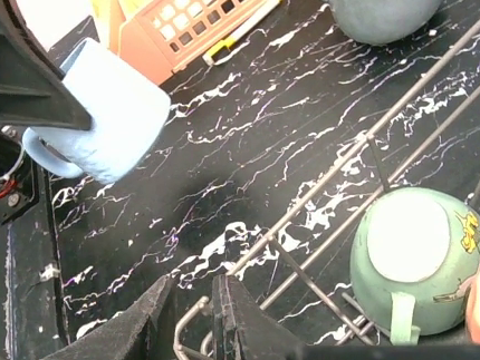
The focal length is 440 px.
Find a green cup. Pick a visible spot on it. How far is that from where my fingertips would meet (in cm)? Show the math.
Where the fingertips would meet: at (194, 283), depth ≈ 14.9 cm
Green cup: at (422, 245), depth ≈ 23.3 cm
Forward = object depth − fingertip depth = 23.3 − 14.9 = 8.4 cm
Right of the fingertips ≈ 11.7 cm
Down from the fingertips ≈ -1.0 cm
Straight-line distance = √(forward² + right² + down²) = √(8.4² + 11.7² + (-1.0)²) = 14.4 cm
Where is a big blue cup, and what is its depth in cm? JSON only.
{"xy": [126, 106], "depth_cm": 34.4}
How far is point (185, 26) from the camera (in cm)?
51.6
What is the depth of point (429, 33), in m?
0.388
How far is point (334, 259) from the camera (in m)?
0.339
